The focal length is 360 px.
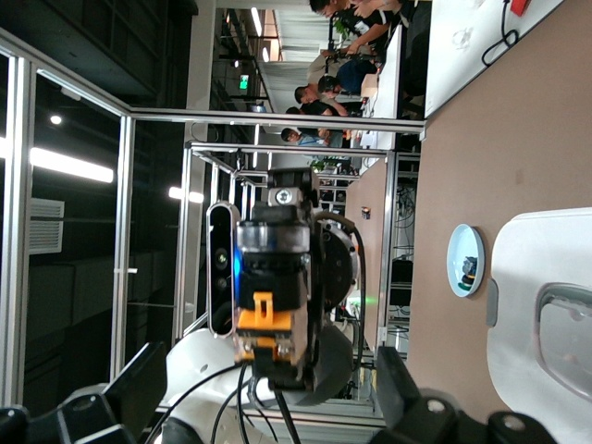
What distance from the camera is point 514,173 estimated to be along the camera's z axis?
28.42 inches

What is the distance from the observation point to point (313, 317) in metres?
0.219

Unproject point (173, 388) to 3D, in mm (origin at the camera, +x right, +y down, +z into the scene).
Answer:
(-185, 245, 525)

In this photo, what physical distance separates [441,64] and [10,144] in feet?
4.249

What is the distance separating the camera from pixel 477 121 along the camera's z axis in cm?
90.3

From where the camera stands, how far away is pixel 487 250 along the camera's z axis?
2.667 ft

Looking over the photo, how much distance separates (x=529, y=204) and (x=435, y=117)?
0.682 metres

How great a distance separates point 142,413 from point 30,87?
110.5cm

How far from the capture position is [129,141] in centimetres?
146.0

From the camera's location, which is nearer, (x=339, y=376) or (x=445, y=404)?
(x=445, y=404)

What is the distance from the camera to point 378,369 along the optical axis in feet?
0.457

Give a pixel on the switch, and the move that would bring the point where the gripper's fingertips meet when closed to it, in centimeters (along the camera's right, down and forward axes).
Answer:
(261,326), offset (-0.6, -1.3, -0.1)

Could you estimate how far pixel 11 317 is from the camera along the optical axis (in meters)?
0.910

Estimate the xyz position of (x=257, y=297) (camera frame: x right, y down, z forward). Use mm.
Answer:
(-19, 34, 165)

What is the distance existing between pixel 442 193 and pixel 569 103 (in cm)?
56.6

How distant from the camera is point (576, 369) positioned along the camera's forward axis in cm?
32.3

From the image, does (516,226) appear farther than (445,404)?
Yes
